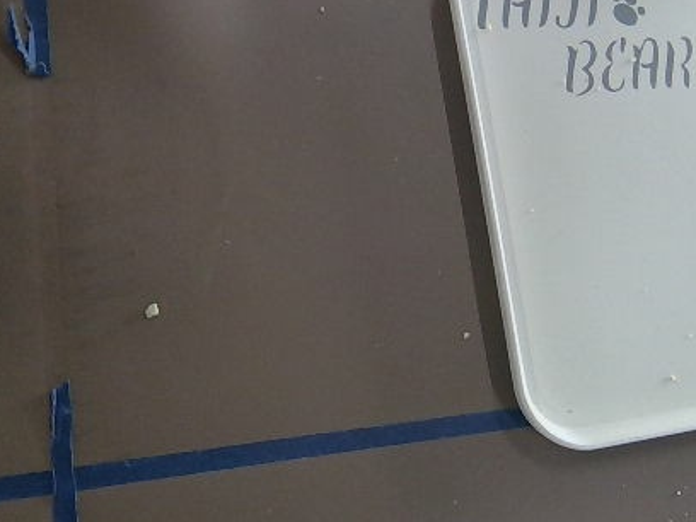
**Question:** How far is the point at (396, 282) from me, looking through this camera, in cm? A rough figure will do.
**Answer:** The depth is 38cm.

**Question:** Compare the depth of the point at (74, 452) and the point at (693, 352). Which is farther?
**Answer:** The point at (693, 352), I'd say.

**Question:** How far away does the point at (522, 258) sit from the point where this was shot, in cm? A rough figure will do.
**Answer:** About 40cm.

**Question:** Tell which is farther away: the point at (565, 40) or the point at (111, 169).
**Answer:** The more distant is the point at (565, 40).

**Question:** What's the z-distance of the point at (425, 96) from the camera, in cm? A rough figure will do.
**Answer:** The depth is 40cm.

